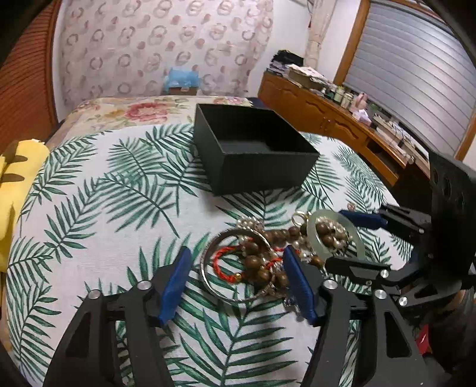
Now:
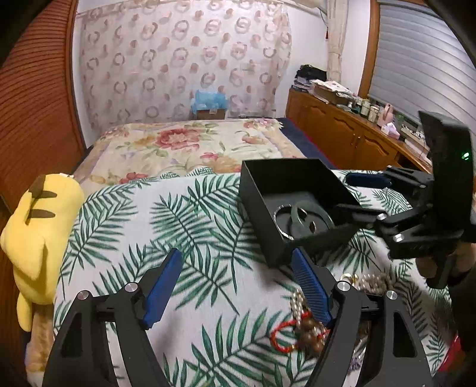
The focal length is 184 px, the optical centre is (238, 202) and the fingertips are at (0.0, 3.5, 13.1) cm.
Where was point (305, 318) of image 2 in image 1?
[250, 241]
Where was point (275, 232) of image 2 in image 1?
[218, 151]
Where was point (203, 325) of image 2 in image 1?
[141, 247]
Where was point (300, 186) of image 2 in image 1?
[255, 135]
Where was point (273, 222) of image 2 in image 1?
[218, 145]
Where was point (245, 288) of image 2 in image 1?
[188, 212]
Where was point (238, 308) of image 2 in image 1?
[178, 231]
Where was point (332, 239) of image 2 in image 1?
[281, 175]
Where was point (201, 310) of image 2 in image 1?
[141, 231]
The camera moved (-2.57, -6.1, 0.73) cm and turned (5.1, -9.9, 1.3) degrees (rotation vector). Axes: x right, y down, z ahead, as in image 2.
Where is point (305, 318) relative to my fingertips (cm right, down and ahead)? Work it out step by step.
In image 1: (250, 241)
Lens distortion: too large to triangulate
Estimated depth ≈ 13.9 cm
Right of the camera ≈ 6.4 cm
Down from the camera ≈ 10.9 cm
From the fingertips = (right, down, depth) - fingertips = (6.4, 10.9, 13.9) - (0.0, 3.5, 13.1) = (6.4, 7.4, 0.8) cm
Between the fingers? no
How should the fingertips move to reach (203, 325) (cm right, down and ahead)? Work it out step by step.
In image 1: (141, 247)
Lens distortion: too large to triangulate
Estimated depth ≈ 14.1 cm
Right of the camera ≈ -3.2 cm
Down from the camera ≈ 11.4 cm
From the fingertips = (right, down, depth) - fingertips = (-3.2, 11.4, 14.1) - (0.0, 3.5, 13.1) = (-3.2, 7.9, 1.0) cm
Between the fingers? no
